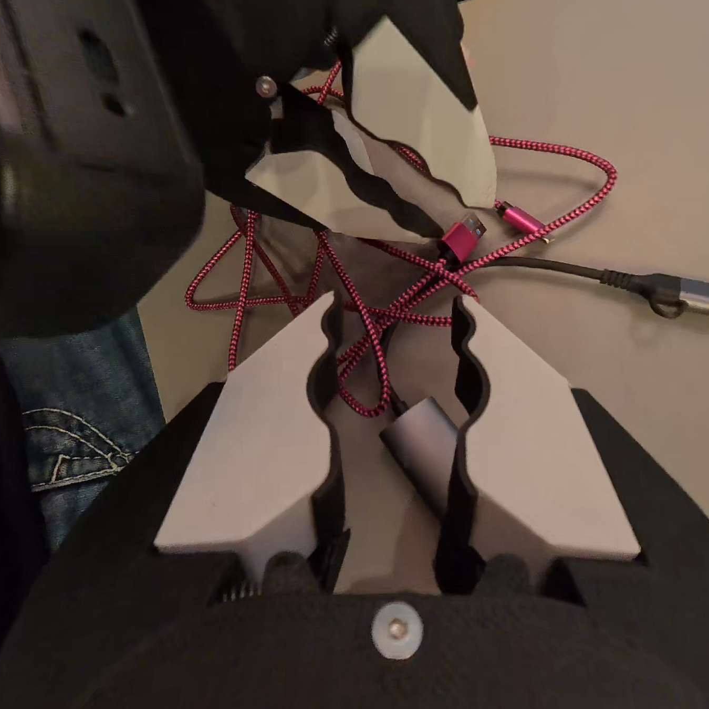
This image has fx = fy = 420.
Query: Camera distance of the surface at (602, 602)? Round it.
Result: Depth: 5 centimeters.
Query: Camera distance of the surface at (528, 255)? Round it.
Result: Depth: 19 centimeters.
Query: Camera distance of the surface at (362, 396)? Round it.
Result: Depth: 20 centimeters.
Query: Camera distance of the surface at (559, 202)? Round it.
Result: Depth: 19 centimeters.
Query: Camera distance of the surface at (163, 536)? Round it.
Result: Depth: 7 centimeters.
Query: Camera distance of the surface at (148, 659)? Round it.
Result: Depth: 5 centimeters.
